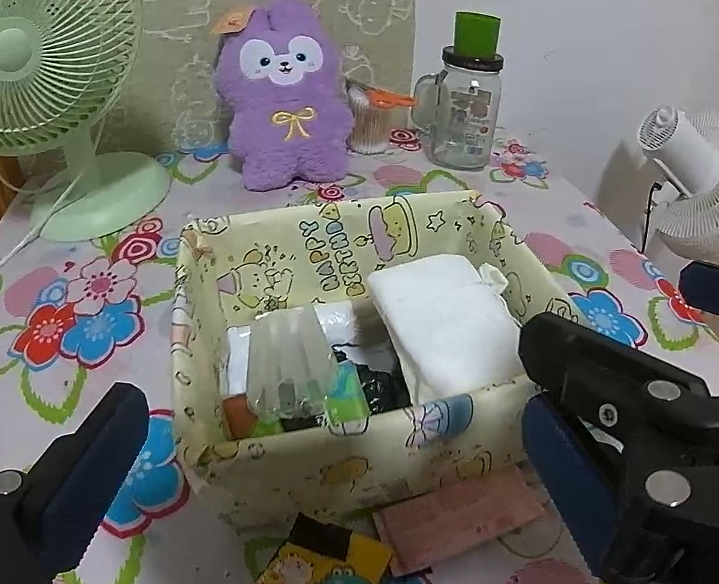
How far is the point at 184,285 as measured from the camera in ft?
0.698

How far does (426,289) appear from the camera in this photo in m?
0.231

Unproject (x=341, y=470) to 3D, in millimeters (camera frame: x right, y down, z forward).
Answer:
(-6, 69, 165)

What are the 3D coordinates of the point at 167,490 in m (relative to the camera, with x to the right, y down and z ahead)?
(-0.109, 0.118, 0.227)

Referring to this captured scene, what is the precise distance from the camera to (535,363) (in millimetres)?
110

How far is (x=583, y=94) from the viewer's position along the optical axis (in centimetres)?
65.3

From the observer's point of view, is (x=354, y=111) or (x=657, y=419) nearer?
(x=657, y=419)

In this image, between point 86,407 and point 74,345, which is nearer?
point 86,407

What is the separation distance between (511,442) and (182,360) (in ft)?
0.541

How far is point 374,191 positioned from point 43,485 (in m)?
0.445

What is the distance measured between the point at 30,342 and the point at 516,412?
34.7 centimetres

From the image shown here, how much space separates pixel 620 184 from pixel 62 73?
96.2cm

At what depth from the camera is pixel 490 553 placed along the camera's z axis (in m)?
0.211

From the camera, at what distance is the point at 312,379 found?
8.49 inches

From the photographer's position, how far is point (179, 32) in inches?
17.52

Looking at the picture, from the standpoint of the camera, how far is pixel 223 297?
28.5 cm

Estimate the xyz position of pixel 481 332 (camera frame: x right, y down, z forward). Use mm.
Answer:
(58, 20, 210)

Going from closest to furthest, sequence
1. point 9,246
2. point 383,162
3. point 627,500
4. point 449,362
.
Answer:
point 627,500
point 449,362
point 9,246
point 383,162

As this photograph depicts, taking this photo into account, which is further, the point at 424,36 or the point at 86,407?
the point at 424,36

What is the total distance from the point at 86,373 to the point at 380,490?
0.733 feet

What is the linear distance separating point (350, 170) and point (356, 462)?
40.4cm

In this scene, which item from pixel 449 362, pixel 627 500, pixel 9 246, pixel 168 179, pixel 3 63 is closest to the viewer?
pixel 627 500

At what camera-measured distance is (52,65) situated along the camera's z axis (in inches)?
9.84
